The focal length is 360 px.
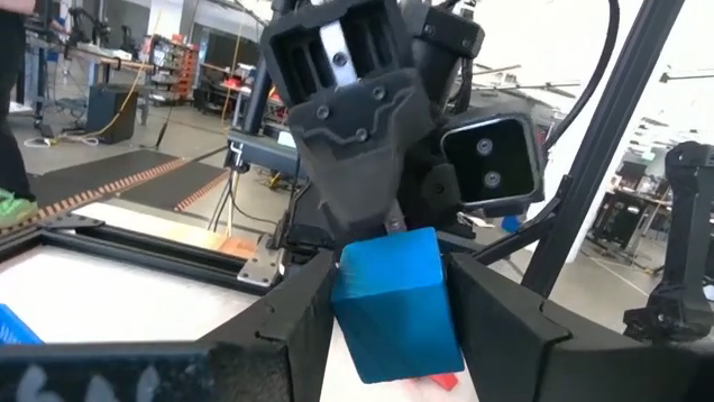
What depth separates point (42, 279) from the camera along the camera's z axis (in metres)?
0.451

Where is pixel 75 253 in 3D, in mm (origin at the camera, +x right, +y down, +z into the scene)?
(-405, 75, 519)

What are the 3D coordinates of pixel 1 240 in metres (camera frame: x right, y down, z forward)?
(-0.469, 0.053, 0.477)

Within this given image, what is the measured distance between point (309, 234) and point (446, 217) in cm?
36.7

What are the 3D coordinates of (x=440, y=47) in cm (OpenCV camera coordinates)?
(5.1, -9.3, 22.0)

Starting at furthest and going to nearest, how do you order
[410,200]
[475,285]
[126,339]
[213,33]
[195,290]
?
[213,33] → [195,290] → [126,339] → [410,200] → [475,285]

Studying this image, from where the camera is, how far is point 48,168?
2757 millimetres

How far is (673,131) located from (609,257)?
1559 millimetres

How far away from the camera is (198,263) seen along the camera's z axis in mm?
562

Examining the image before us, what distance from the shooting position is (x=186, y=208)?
277.2 cm

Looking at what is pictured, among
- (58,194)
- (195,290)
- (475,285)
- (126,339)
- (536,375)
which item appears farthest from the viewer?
(58,194)

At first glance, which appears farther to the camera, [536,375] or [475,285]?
[475,285]

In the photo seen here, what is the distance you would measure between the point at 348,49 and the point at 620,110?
0.474 m

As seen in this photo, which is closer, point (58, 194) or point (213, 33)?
point (58, 194)

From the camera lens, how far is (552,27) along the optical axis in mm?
3975

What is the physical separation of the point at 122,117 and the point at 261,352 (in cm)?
453.5

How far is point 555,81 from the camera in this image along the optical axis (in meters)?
4.108

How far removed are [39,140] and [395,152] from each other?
4.244 m

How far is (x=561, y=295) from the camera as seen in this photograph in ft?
9.953

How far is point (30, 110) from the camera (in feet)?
11.936

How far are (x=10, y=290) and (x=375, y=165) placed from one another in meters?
0.517

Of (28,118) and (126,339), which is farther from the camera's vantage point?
(28,118)

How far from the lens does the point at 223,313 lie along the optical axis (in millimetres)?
480
